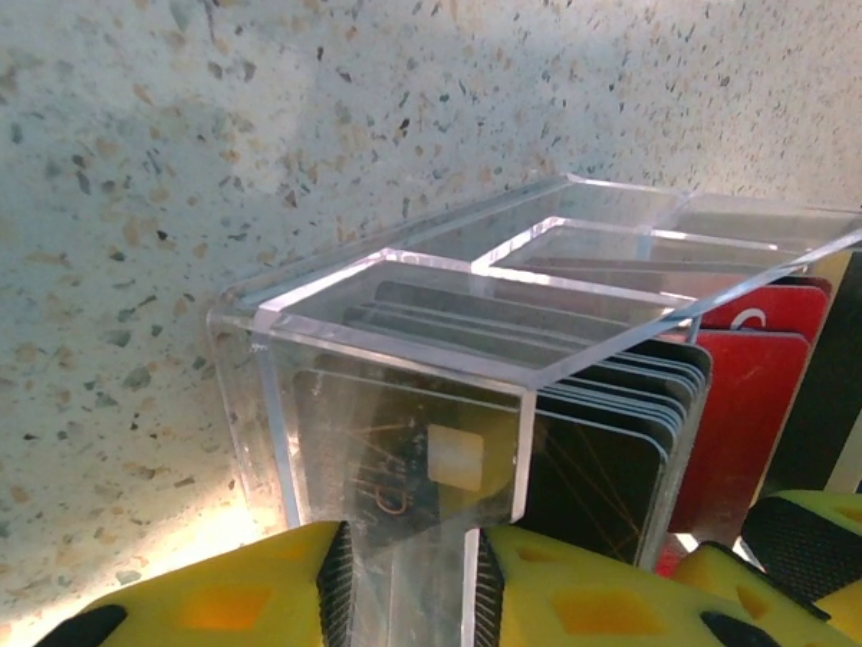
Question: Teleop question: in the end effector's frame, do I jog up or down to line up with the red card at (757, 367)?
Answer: up

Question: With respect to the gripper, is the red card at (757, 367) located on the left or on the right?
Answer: right

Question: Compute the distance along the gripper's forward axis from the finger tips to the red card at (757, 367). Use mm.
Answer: 16

